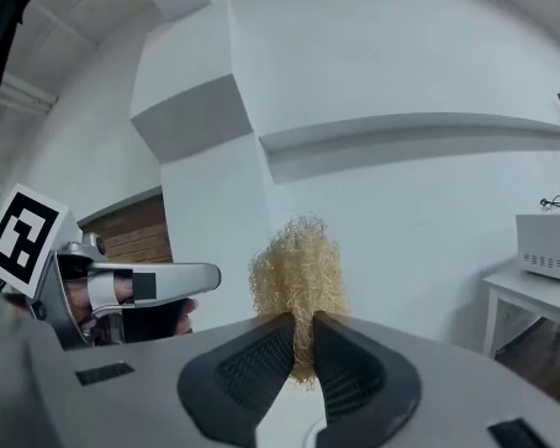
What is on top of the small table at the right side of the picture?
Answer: It is a white box-shaped object with a row of small slots near its bottom.
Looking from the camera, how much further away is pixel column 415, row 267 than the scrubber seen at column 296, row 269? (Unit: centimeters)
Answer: From the camera, pixel column 415, row 267 is more distant than the scrubber seen at column 296, row 269 by 54.1 centimeters.
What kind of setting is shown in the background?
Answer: It is an indoor room with plain white walls.
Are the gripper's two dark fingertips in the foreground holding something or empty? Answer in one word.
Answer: Holding
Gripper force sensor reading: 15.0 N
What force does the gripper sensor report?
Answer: 15.0 N
